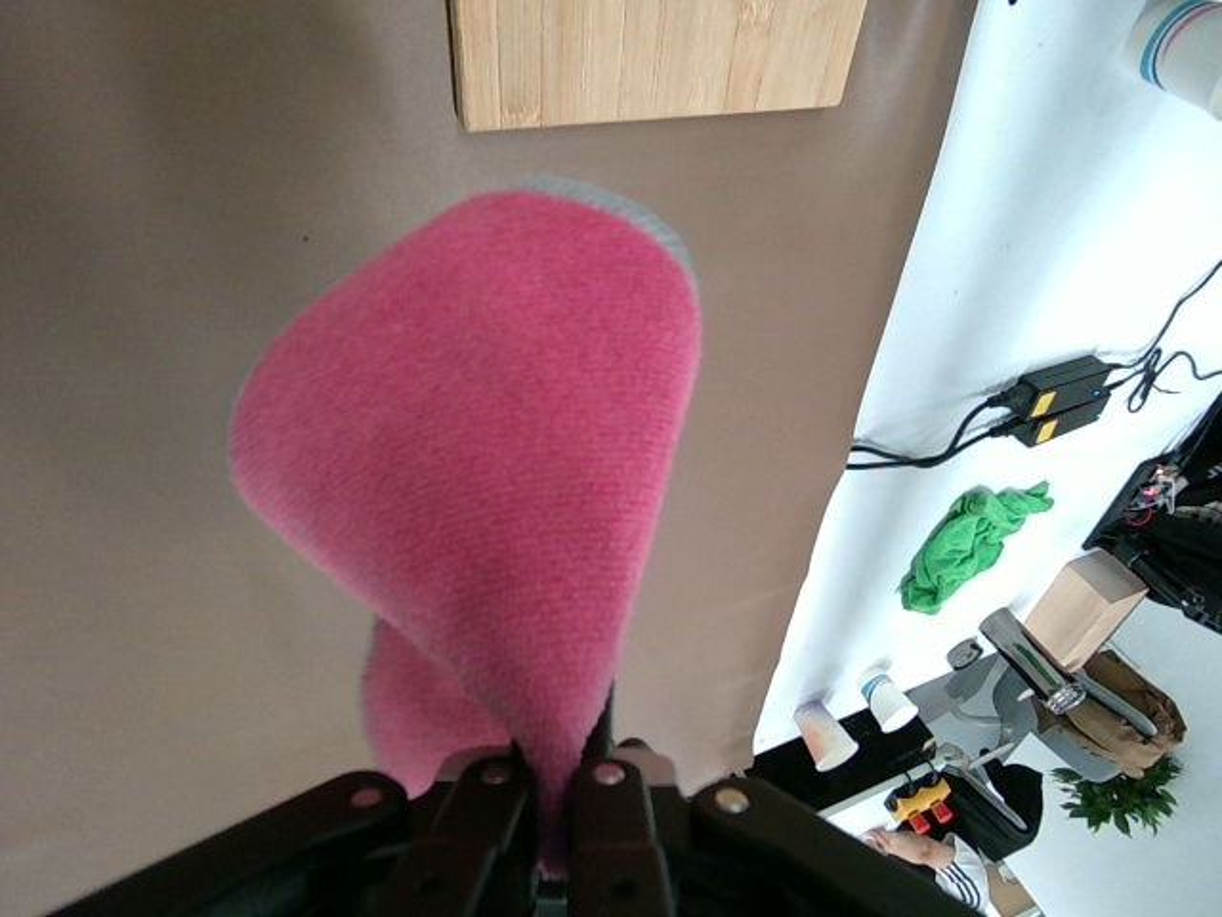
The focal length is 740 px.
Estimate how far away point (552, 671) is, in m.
0.129
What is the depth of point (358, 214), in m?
0.398
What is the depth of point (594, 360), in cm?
14.2
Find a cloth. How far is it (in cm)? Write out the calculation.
Location: (965, 545)
Edges: (904, 603), (1016, 491)
Size in the image = √((1016 − 904)² + (603 − 491)²) = 158 px
True size ≈ 20.6 cm
Depth = focal length × true size ÷ size in the image = 740 × 20.6 ÷ 158 = 96.5 cm
